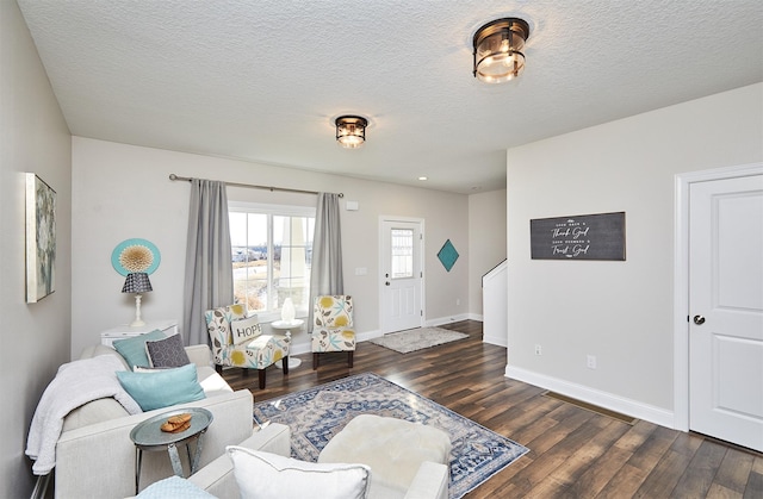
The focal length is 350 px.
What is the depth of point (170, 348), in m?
2.69
